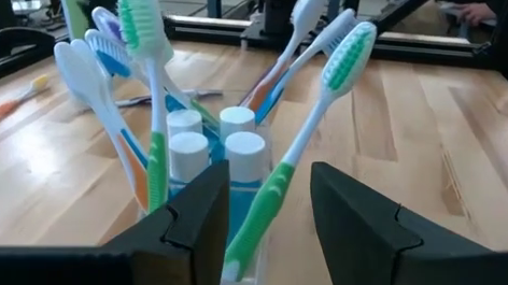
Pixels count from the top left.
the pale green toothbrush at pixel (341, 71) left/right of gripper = Right.
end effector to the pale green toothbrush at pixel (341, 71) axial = 3.5 cm.
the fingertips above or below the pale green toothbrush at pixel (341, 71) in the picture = Below.
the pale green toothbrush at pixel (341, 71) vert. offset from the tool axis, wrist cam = Up 2.8 cm.
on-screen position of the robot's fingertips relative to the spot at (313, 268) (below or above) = Above.
